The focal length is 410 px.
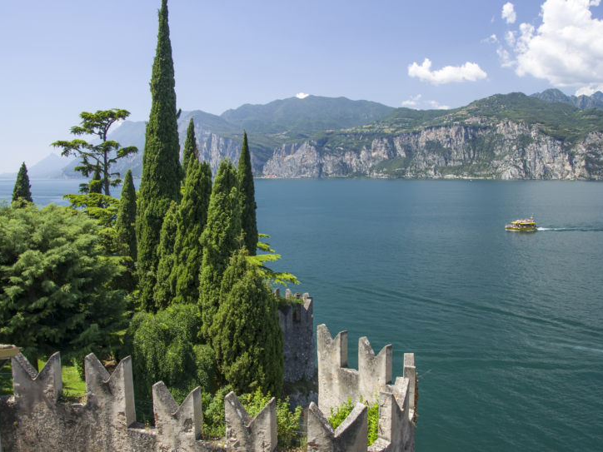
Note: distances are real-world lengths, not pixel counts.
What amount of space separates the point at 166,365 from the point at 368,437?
275 inches

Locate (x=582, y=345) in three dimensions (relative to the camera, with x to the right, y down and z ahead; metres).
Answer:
(20.82, 8.83, 29.97)

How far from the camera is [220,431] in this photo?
10000 millimetres

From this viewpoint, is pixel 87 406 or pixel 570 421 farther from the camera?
pixel 570 421

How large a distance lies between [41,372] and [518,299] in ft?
132

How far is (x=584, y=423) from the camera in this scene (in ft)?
71.1

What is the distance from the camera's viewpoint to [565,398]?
77.9ft

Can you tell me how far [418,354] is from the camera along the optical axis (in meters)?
28.9

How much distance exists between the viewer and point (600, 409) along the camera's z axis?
22644 millimetres

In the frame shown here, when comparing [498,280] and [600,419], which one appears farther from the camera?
[498,280]

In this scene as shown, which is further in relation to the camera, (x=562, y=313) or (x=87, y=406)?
(x=562, y=313)

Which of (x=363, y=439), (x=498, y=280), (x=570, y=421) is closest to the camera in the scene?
(x=363, y=439)

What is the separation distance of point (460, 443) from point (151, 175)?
20.8 metres

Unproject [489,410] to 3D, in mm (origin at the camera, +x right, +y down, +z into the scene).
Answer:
(10602, 10442, 22882)

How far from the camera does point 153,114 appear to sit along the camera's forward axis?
21.8 m

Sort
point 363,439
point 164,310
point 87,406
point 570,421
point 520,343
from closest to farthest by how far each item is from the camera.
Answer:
1. point 363,439
2. point 87,406
3. point 164,310
4. point 570,421
5. point 520,343

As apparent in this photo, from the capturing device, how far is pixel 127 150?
3111 centimetres

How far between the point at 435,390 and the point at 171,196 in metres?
19.2

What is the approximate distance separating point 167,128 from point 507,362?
2657cm

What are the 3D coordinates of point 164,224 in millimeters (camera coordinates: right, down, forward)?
(-6294, -74, 18739)

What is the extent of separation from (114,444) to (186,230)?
9211mm

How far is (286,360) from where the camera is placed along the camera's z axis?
19303mm

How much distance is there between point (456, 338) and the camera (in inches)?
1236
